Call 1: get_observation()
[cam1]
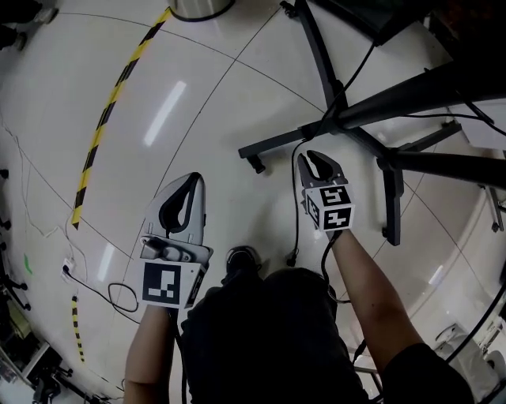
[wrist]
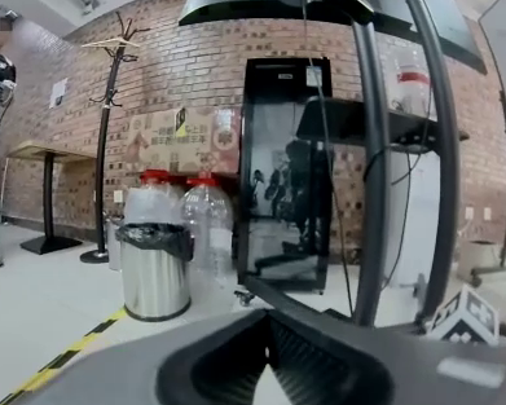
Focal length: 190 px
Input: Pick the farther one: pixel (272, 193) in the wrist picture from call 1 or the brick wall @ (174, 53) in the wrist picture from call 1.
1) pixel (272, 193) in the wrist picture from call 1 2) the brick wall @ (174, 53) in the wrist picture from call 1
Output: 2
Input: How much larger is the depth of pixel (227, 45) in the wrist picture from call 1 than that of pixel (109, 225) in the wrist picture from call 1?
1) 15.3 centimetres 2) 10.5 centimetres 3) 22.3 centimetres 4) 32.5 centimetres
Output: 4
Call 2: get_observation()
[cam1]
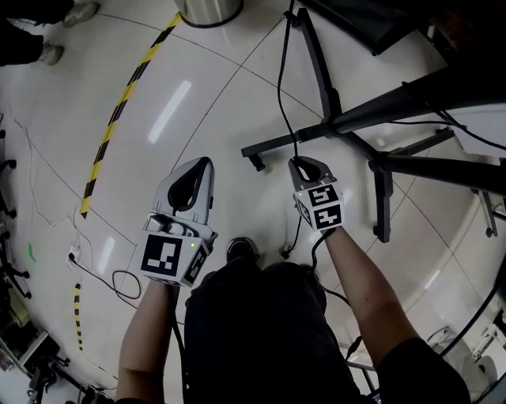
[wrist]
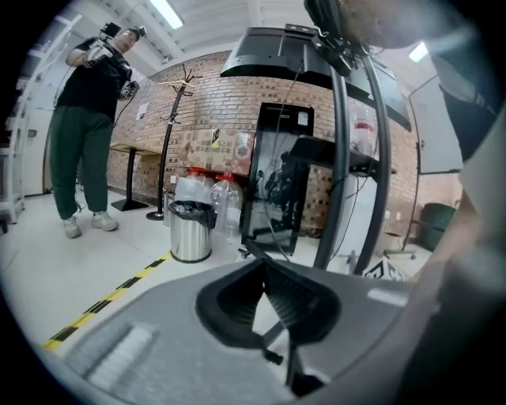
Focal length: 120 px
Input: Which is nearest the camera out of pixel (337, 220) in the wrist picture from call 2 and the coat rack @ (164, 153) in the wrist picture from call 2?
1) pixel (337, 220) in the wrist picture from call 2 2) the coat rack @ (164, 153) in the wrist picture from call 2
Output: 1
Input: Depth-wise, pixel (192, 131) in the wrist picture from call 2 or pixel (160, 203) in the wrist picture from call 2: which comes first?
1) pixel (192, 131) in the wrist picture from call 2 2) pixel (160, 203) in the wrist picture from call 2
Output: 1
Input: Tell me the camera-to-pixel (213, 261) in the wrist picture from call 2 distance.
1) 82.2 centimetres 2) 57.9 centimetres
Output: 2
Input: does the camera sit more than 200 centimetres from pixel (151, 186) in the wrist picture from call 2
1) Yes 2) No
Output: 2
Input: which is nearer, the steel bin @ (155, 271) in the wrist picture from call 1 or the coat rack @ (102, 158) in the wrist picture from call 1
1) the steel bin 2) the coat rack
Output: 1
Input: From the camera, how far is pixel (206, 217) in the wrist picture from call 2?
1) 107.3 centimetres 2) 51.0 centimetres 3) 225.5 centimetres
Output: 2
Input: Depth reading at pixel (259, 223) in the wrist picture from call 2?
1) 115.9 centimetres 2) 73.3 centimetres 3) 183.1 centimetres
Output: 2
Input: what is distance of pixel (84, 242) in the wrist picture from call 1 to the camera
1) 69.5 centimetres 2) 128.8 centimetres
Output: 2
